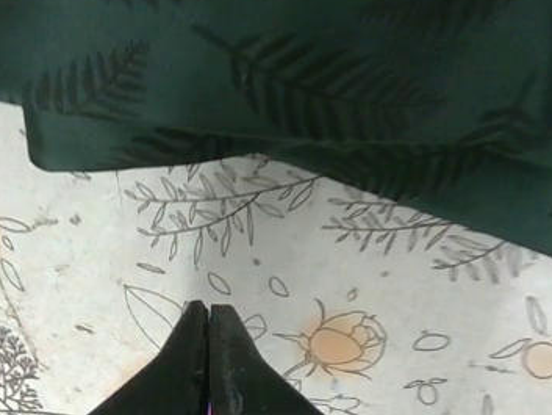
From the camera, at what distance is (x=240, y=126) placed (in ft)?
0.379

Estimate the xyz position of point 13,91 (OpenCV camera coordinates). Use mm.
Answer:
(-48, -21, 120)

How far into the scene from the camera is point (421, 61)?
0.117m

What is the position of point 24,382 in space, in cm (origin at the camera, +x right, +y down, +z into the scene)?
(-7.5, 5.2, 19.4)

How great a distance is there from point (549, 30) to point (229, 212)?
8.3cm

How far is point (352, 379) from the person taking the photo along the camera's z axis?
0.571 ft

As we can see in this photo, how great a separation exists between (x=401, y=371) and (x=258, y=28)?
0.099m

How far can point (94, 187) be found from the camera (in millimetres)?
176

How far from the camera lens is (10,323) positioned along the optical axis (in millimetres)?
190

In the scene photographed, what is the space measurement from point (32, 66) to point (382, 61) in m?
0.060

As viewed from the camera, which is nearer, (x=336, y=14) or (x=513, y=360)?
(x=336, y=14)

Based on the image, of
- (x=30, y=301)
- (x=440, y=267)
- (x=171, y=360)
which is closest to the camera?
(x=171, y=360)

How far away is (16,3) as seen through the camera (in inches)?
4.51

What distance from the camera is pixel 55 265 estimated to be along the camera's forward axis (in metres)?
0.183

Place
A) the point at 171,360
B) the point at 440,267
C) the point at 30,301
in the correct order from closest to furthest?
1. the point at 171,360
2. the point at 440,267
3. the point at 30,301

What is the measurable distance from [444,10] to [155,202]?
0.088 meters

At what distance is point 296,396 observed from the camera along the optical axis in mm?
92

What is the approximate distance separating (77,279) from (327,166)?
0.076 m

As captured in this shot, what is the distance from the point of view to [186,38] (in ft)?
0.363

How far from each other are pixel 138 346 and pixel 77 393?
2.6 cm

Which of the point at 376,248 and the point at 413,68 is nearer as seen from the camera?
the point at 413,68

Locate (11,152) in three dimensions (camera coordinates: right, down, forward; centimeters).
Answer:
(-7.2, -1.5, 17.8)

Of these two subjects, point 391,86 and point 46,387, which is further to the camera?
point 46,387
